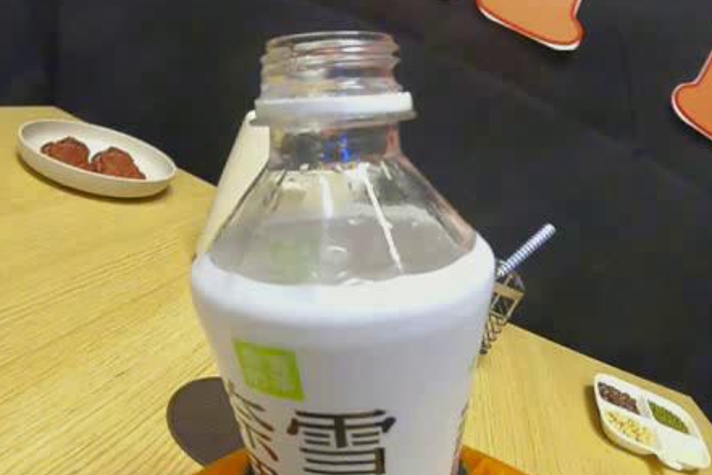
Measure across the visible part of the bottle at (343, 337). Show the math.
Real size ≈ 4.9 cm
Endpoints: (199, 318), (476, 356)
Apparent size = √((476 − 199)² + (356 − 318)²) = 280 px
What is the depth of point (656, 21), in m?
0.56
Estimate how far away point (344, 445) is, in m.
0.09
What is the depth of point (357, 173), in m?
0.09
